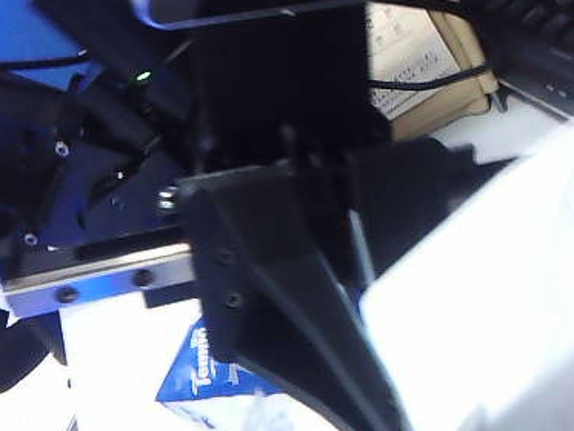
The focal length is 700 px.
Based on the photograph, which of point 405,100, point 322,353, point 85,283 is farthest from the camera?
point 405,100

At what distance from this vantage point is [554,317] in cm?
12.6

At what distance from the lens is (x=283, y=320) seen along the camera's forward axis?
0.626ft

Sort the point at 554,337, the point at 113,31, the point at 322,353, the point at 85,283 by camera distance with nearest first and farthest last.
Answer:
the point at 554,337
the point at 322,353
the point at 85,283
the point at 113,31

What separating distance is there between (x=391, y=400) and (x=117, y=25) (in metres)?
0.149

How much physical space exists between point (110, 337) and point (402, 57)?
28.2 centimetres

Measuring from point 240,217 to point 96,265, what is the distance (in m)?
0.048

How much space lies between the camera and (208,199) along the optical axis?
0.571ft

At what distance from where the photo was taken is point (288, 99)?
0.192 m

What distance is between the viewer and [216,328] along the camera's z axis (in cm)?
19.7

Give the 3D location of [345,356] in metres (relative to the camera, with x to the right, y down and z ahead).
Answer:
(0.013, 0.031, 0.155)

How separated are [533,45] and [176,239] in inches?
10.29

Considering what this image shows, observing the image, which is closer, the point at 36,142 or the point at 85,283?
the point at 85,283

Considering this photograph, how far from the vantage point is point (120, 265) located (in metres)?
0.194

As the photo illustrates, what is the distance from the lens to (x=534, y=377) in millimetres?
126

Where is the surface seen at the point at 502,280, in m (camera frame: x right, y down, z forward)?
(0.041, 0.012, 0.132)

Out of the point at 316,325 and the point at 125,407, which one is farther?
the point at 125,407

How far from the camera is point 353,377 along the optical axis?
15.3 cm

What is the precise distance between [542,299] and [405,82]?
0.998 feet

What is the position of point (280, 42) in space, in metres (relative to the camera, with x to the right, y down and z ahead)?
(-0.002, -0.045, 0.181)

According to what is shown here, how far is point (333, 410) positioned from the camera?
0.165 metres

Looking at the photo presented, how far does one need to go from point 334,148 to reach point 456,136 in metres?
0.240

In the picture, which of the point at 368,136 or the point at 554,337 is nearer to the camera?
the point at 554,337
